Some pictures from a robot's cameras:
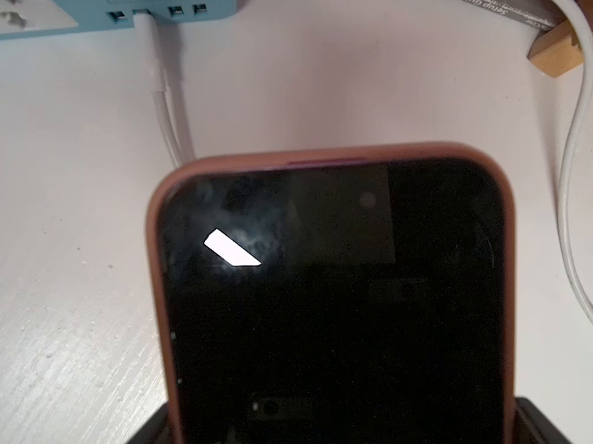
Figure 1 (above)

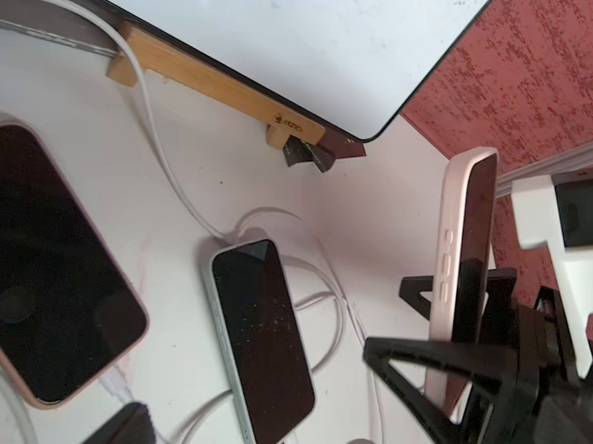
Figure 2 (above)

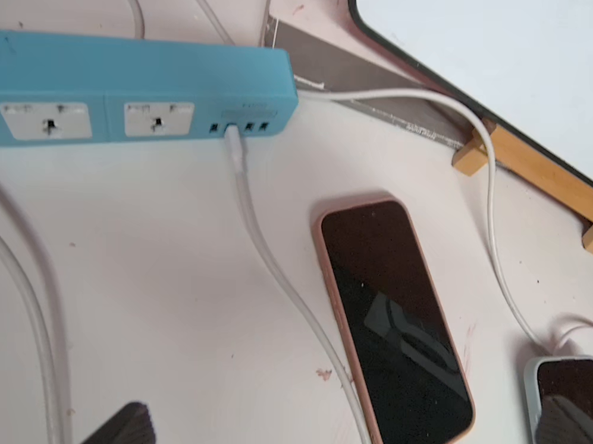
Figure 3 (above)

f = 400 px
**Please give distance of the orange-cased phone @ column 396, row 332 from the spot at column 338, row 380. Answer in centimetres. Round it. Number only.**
5

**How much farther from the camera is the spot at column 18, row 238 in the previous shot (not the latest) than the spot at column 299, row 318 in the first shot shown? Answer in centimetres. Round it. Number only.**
17

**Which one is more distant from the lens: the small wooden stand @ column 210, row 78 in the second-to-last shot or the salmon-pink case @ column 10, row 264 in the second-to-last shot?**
small wooden stand

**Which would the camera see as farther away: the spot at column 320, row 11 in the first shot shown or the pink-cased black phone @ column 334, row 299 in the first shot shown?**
spot at column 320, row 11 in the first shot shown

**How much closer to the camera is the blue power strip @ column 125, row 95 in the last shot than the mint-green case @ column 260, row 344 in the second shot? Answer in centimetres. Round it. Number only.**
14

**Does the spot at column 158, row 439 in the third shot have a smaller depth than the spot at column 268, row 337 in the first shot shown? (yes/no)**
no

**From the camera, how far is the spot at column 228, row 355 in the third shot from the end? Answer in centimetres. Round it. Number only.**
8

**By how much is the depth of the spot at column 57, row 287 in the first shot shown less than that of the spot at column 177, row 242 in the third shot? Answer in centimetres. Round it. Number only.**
5

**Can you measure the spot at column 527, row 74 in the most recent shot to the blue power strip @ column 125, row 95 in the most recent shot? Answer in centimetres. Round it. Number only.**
26

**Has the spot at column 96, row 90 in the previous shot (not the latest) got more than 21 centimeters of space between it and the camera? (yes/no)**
yes

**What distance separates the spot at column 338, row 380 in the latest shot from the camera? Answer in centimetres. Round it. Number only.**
24

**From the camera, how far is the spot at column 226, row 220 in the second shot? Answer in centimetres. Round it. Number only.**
37

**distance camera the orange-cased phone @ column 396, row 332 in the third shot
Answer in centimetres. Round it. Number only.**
25

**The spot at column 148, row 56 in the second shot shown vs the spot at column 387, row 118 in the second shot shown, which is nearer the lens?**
spot at column 148, row 56 in the second shot shown

